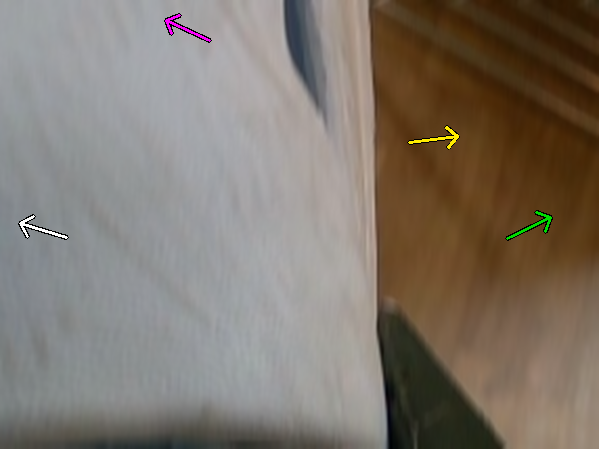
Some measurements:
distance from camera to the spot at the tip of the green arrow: 73 cm
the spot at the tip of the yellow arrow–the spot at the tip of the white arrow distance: 70 cm
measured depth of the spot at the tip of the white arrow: 6 cm
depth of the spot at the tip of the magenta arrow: 7 cm
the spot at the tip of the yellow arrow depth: 74 cm
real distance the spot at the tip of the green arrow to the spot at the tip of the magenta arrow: 71 cm
